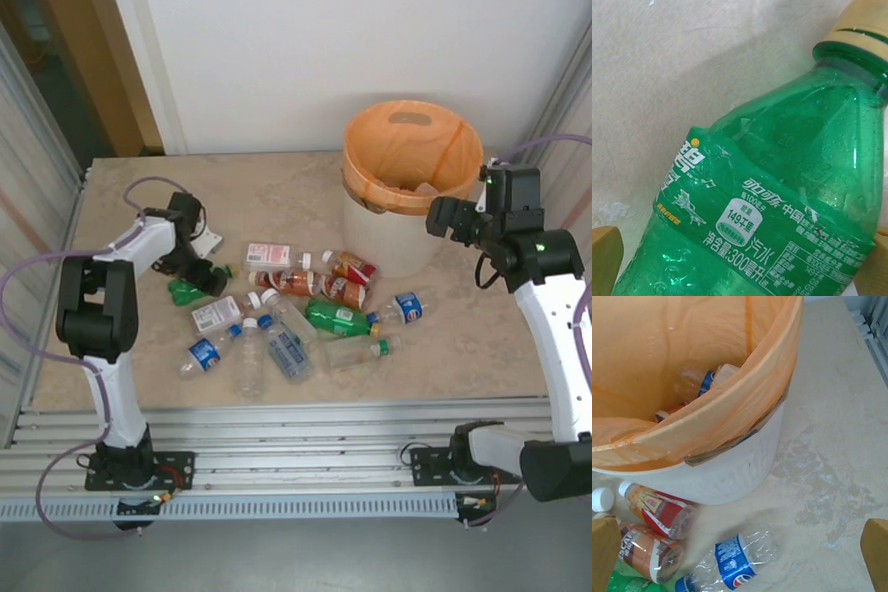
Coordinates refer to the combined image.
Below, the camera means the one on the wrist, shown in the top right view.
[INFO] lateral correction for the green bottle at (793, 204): right
